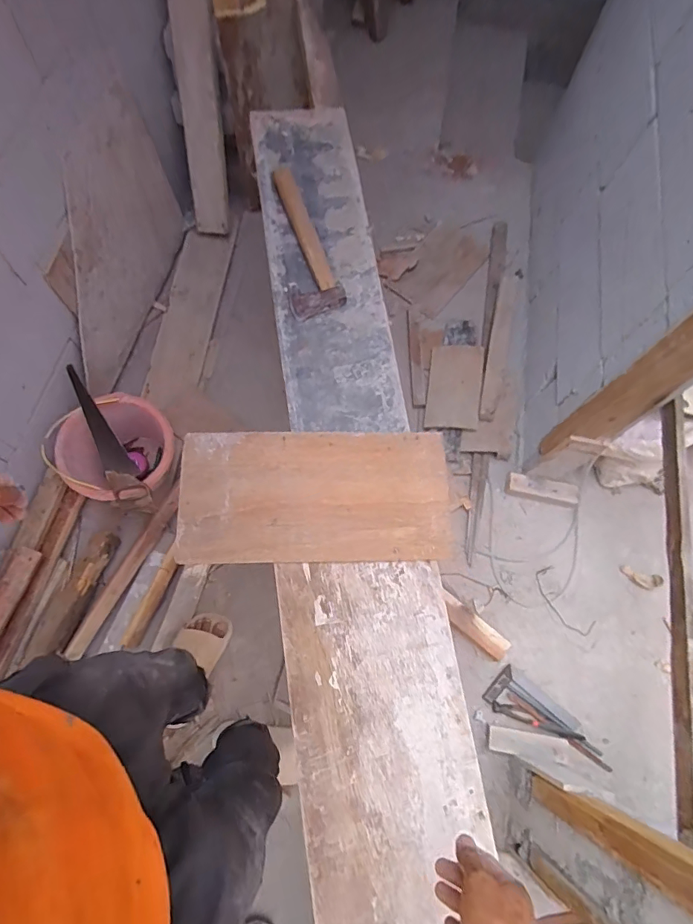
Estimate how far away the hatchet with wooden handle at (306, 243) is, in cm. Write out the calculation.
Edges: (273, 170), (335, 309)
Real size: about 28.3 cm
Size in the image = sqrt((335 - 273)^2 + (309 - 170)^2) = 152 px
Focal length: about 470 px
Depth = focal length * real size / size in the image = 470 * 28.3 / 152 = 87.5 cm
